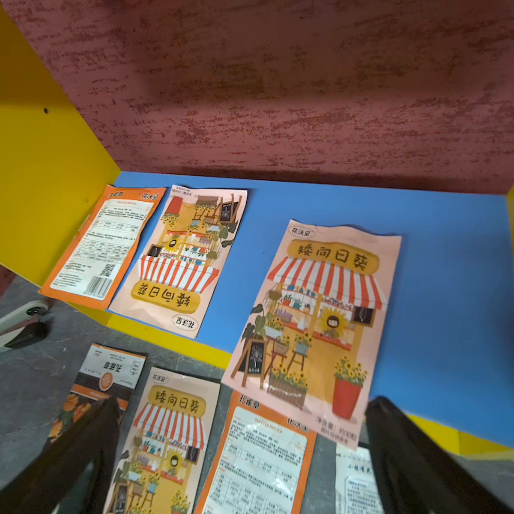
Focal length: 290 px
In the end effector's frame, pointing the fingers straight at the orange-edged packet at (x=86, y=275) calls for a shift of 18.8 cm left and 9.6 cm down.
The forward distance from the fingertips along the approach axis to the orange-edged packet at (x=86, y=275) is 24.2 cm.
